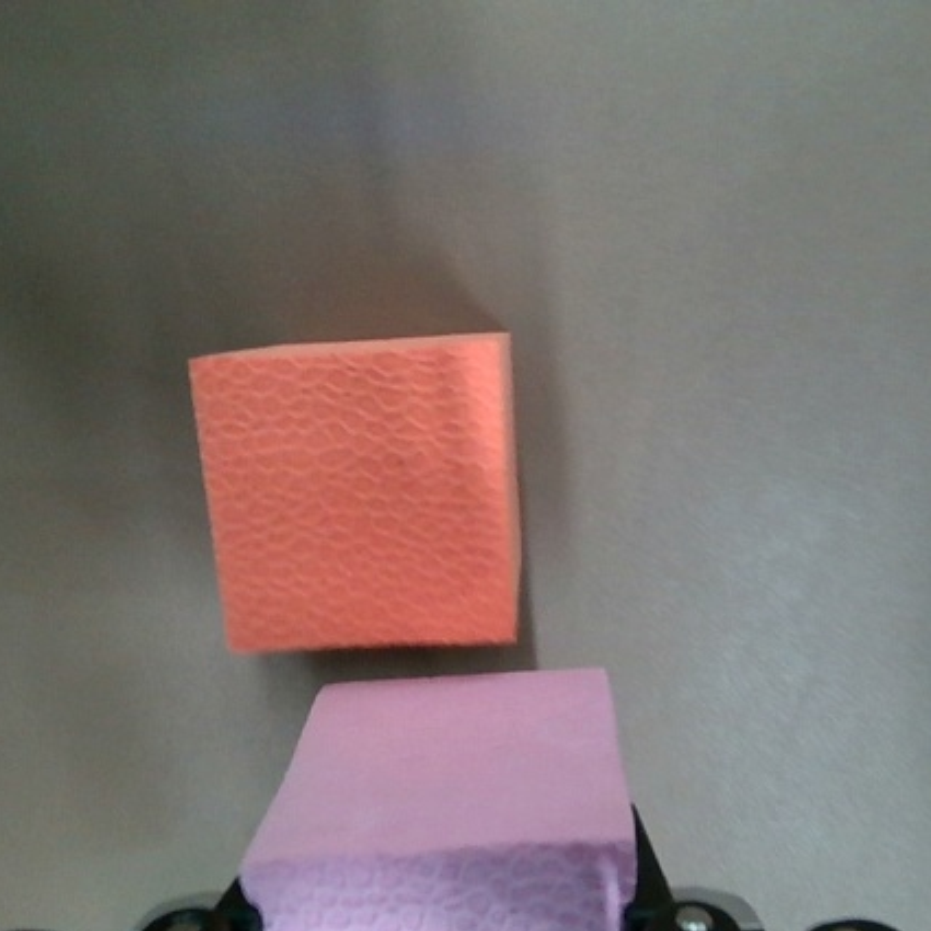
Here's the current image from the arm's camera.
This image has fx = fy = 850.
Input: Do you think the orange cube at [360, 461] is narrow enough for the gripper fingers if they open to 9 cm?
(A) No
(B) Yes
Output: B
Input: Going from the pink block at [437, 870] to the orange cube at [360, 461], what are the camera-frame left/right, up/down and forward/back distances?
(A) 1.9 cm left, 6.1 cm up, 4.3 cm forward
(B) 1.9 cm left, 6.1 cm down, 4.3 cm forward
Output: A
